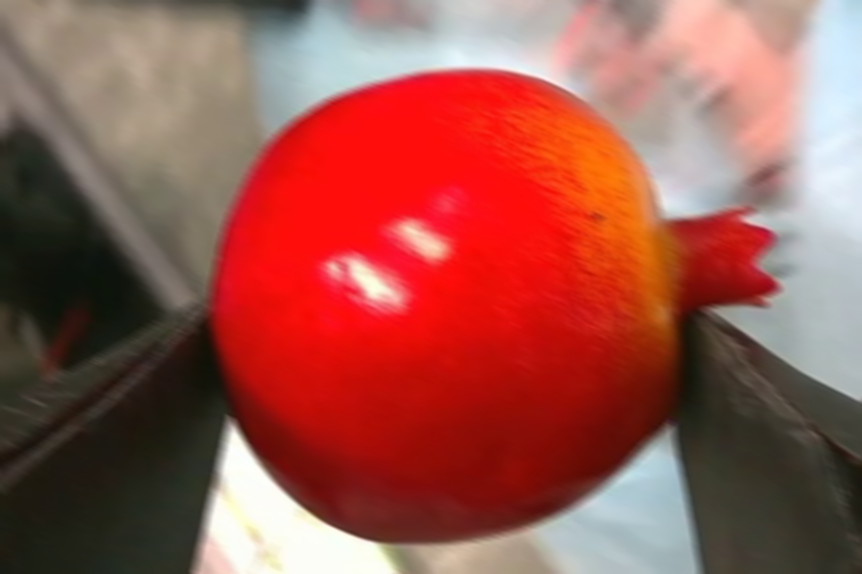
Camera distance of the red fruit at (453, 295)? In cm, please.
about 11.1 cm
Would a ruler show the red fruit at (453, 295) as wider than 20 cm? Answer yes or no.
no
